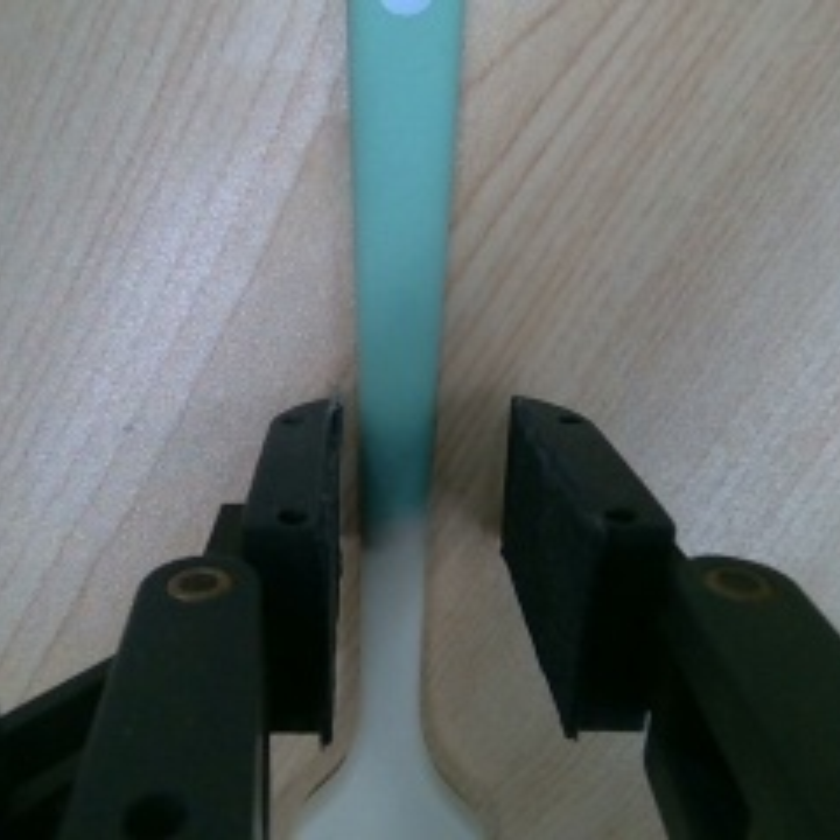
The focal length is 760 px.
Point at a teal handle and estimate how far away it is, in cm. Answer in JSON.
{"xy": [400, 43], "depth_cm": 9.6}
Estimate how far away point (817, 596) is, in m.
0.115
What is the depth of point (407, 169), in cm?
10.0
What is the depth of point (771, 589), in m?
0.067
